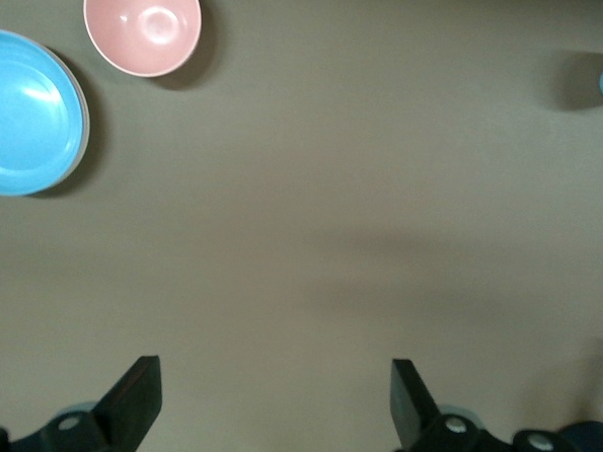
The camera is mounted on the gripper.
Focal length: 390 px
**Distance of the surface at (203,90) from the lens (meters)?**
0.526 meters or so.

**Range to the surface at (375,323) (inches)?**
Roughly 23.6 inches.

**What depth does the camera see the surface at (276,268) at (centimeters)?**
The camera is 57.8 centimeters from the surface at (276,268).

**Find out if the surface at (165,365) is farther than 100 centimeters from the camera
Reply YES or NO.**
NO

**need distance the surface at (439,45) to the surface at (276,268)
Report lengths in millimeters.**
Roughly 381 millimeters in a straight line.

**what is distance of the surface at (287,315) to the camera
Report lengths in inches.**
Approximately 23.4 inches.

